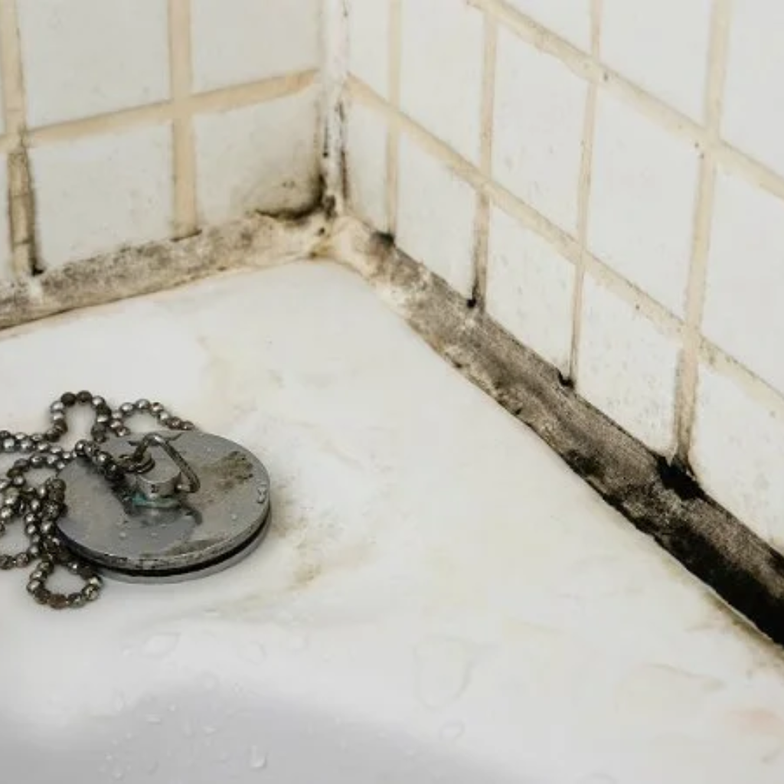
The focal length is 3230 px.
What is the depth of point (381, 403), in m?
0.864
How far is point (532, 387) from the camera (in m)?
0.858
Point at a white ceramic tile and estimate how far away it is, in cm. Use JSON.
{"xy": [643, 201], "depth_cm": 78.9}
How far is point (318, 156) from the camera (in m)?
0.929
